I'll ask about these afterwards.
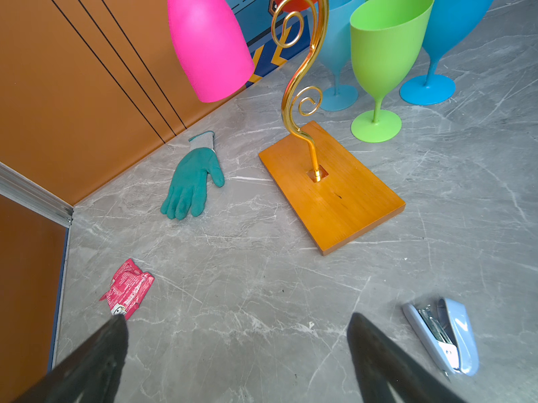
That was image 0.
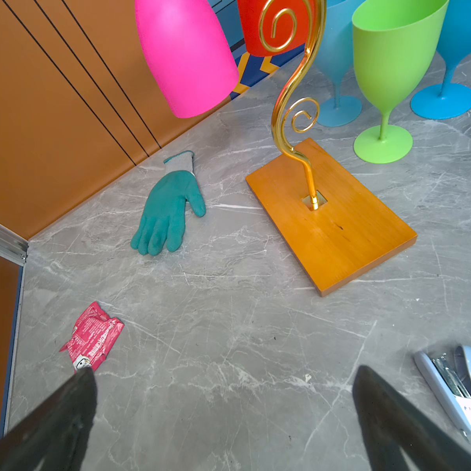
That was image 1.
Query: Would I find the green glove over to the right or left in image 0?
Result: Left
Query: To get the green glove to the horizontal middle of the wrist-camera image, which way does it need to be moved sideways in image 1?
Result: Right
